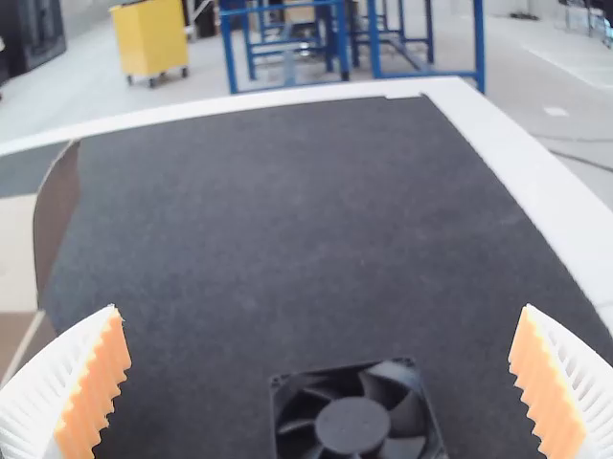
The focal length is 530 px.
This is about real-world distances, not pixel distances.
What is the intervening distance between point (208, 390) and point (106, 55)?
6.06 metres

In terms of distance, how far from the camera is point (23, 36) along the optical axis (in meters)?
5.20

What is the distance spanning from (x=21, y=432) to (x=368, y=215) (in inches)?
19.04

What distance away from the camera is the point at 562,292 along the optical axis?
0.40 m

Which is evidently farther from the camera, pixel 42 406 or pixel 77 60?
pixel 77 60

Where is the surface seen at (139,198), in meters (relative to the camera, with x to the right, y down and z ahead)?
(-0.225, -0.055, 0.648)

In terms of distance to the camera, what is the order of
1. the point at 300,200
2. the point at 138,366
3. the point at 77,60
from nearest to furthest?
the point at 138,366, the point at 300,200, the point at 77,60

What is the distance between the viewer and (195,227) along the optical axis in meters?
0.56

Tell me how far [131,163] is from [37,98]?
4541 millimetres

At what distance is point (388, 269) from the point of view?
462mm

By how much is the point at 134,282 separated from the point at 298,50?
3391 millimetres

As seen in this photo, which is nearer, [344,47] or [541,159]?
[541,159]

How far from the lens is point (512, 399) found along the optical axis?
0.31m

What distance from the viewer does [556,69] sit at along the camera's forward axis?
13.000 ft

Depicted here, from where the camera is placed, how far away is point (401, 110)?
2.774 feet

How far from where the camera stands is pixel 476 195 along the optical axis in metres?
0.57

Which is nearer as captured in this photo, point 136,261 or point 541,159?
point 136,261

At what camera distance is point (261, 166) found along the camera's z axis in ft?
2.26

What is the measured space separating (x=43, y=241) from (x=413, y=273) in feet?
0.99

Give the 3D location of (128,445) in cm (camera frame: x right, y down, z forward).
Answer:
(-12.5, 13.8, 31.0)

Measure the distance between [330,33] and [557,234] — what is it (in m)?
3.32

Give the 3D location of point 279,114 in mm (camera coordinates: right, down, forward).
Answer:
(-59, -217, 885)

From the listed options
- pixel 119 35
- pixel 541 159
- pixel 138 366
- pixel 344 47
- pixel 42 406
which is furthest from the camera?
pixel 119 35
